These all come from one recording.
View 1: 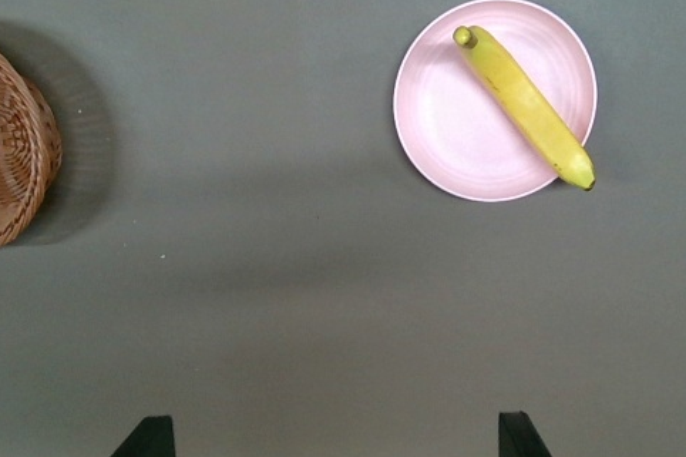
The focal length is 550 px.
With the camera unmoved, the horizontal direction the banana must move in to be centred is left.
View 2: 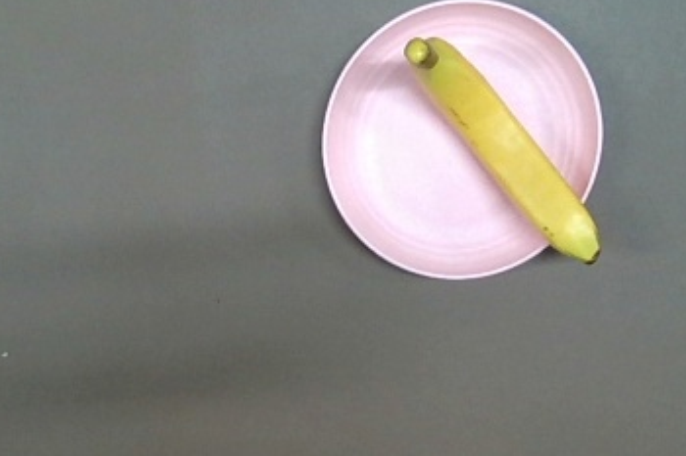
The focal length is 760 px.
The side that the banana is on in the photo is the right.
